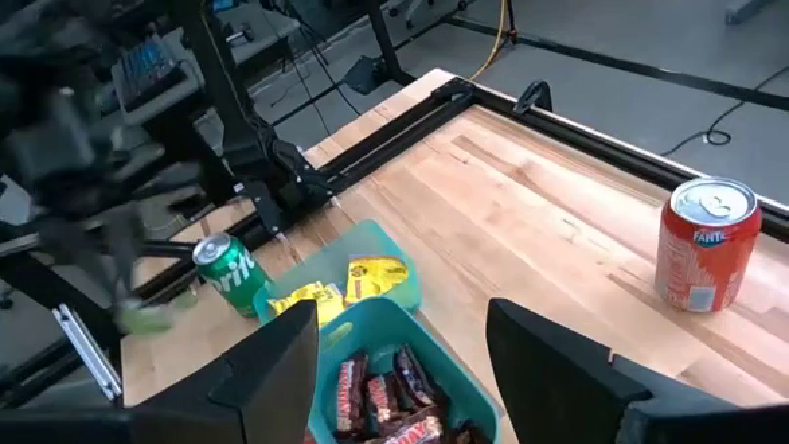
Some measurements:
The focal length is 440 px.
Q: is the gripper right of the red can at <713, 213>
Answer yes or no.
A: No.
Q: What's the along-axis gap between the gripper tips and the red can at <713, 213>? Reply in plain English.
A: Measured along the approach axis, the fingertips are short of the red can at <713, 213> by 23.3 cm.
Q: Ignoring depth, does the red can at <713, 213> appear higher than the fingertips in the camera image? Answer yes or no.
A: Yes.
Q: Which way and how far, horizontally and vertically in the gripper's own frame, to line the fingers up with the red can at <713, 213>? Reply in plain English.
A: The in-plane displacement from the gripper axis to the red can at <713, 213> amounts to 26.2 cm to the right and 4.2 cm down.
